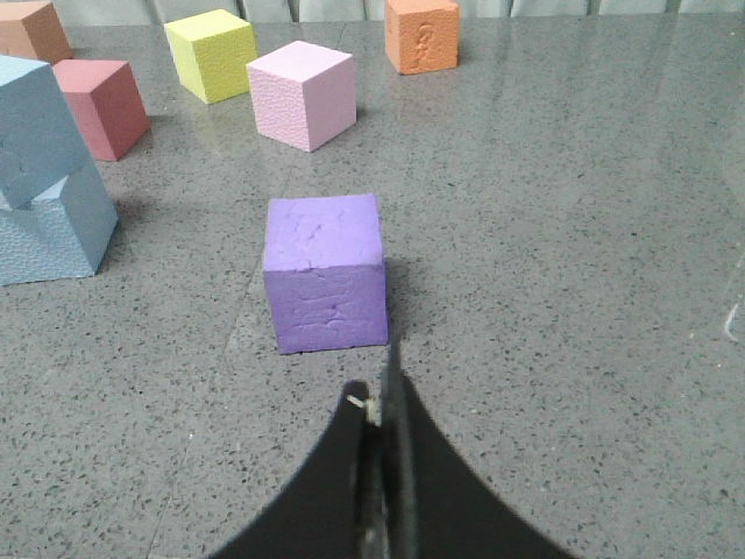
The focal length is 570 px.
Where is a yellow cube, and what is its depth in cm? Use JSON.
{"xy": [211, 54], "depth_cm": 51.8}
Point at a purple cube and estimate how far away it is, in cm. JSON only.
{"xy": [325, 271], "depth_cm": 27.1}
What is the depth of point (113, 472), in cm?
25.9
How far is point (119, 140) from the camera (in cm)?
46.9
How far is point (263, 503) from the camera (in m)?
0.244
